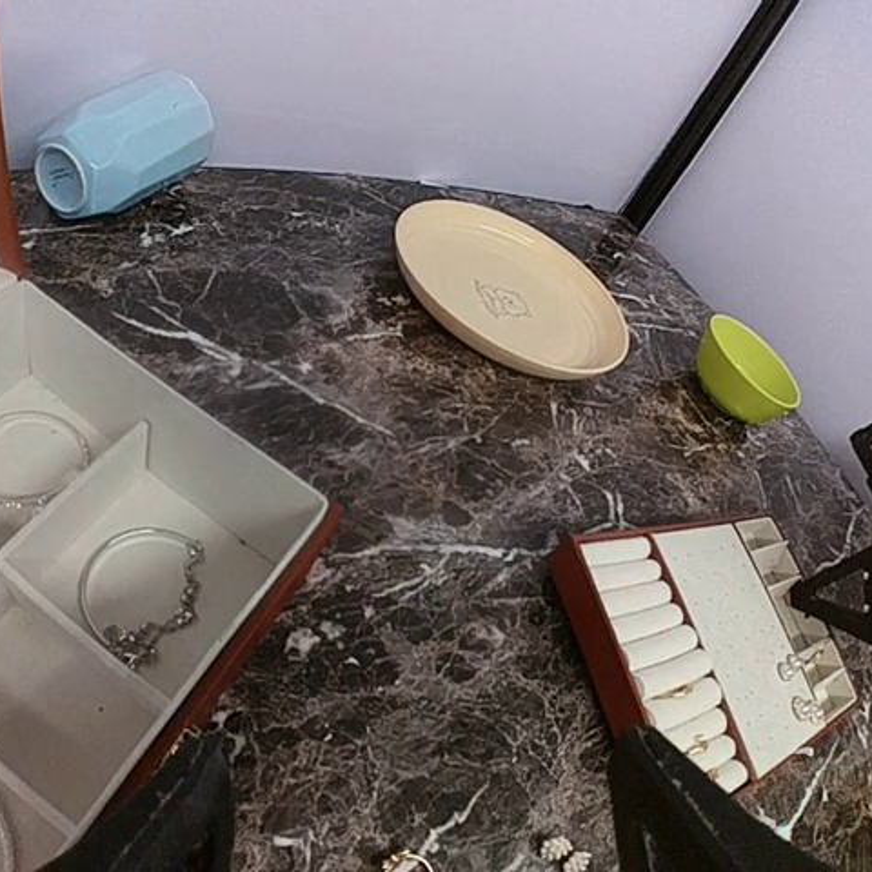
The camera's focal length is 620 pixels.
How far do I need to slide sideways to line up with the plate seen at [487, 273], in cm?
right 5.8

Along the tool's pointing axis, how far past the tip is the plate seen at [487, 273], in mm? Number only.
436

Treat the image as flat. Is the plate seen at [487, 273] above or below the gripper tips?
above

